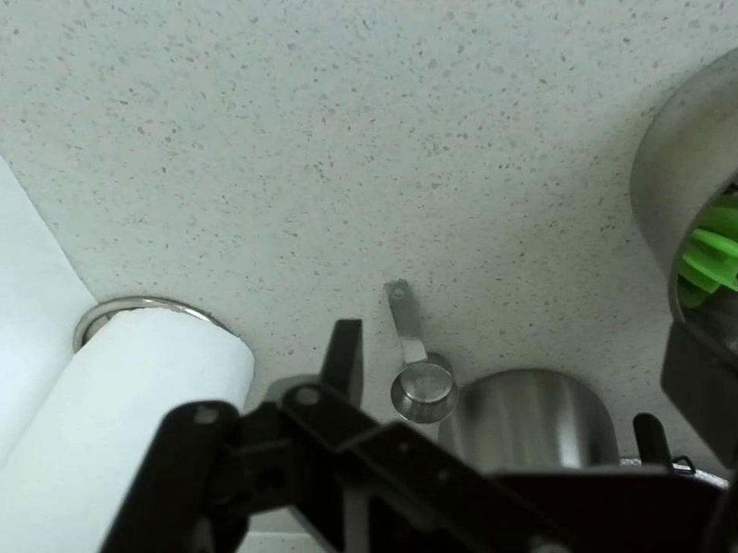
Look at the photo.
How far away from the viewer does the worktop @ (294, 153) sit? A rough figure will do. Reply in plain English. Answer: The camera's distance to the worktop @ (294, 153) comes out to 36 centimetres.
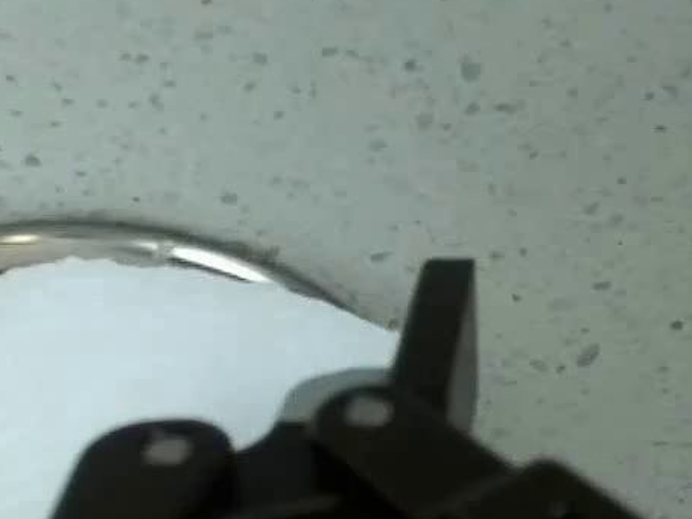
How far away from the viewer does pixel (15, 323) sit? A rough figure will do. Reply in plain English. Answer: The camera's distance to pixel (15, 323) comes out to 21 centimetres.
